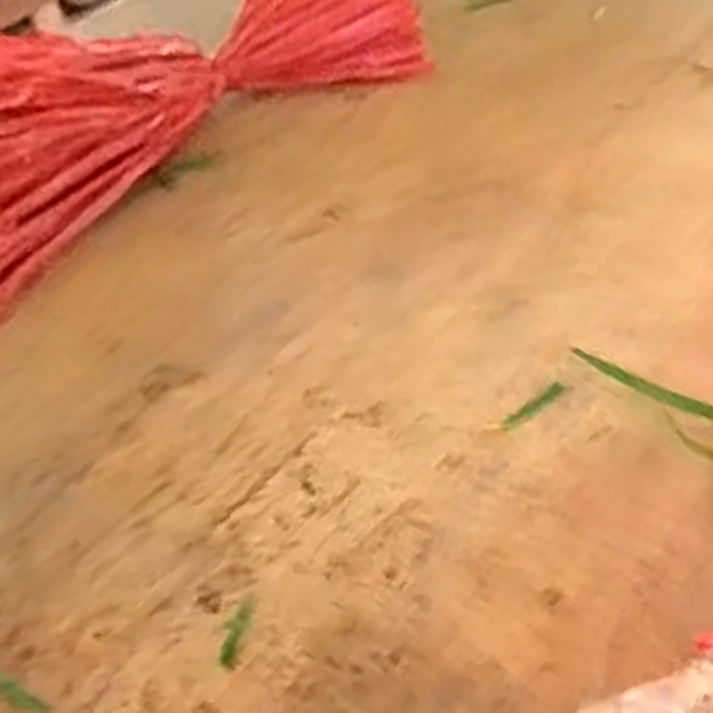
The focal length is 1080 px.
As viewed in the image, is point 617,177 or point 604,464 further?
point 617,177

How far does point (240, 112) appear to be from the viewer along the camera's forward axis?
2.190 ft

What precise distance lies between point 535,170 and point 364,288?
11.8cm

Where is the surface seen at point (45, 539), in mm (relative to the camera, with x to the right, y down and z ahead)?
(-126, 77, 469)

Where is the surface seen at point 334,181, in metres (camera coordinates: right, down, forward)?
(-0.010, -0.096, 0.624)

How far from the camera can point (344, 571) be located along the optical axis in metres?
0.432

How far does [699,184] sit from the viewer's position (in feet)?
1.823

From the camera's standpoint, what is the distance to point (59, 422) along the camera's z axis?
1.687 feet

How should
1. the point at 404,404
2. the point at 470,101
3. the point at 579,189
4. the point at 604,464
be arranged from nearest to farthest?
1. the point at 604,464
2. the point at 404,404
3. the point at 579,189
4. the point at 470,101

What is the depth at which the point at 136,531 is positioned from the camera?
0.467 metres

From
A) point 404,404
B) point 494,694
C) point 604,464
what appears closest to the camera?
point 494,694

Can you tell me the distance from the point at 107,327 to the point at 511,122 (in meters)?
0.247

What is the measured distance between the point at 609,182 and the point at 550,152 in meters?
0.042

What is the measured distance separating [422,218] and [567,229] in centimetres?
7.9

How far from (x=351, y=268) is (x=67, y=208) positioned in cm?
15.2

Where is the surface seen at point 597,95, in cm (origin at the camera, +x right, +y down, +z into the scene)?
(13.9, -15.0, 62.6)

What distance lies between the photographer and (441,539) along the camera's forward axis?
17.01 inches

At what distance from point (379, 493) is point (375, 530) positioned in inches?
0.75

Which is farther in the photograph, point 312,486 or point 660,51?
point 660,51

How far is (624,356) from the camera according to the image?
482mm

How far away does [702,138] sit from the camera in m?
0.584

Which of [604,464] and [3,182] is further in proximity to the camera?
[3,182]

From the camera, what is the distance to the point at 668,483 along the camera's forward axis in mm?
420
